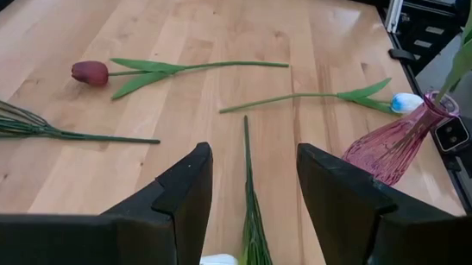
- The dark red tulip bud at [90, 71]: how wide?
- 1.2 inches.
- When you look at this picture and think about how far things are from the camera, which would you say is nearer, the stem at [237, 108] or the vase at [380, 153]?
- The vase.
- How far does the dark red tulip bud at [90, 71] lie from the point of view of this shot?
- 14.4 inches.
